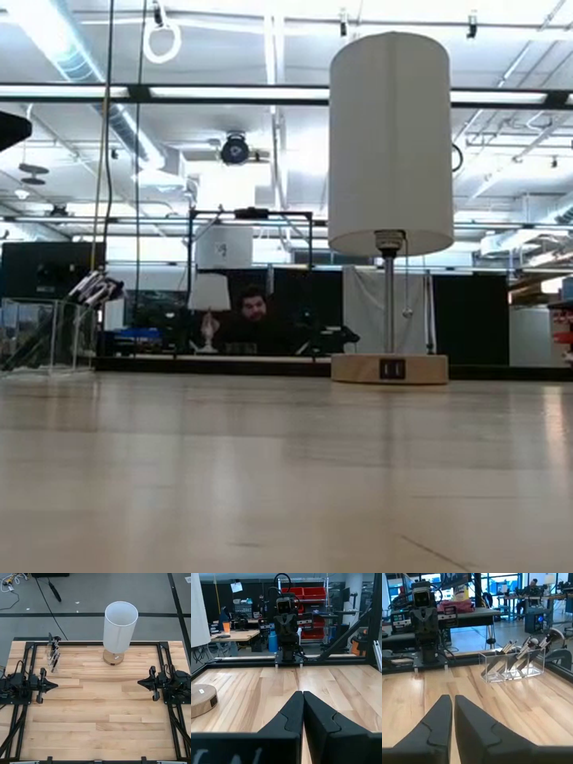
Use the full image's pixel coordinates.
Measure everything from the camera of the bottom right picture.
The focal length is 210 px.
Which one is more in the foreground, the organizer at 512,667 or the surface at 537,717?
the surface at 537,717
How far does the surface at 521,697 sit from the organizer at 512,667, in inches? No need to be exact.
4 in
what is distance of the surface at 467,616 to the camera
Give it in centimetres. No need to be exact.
107 cm
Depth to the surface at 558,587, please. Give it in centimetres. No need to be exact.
457 cm
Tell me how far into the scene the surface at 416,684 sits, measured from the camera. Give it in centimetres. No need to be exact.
61 cm
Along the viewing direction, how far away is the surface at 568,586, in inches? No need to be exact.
176 in
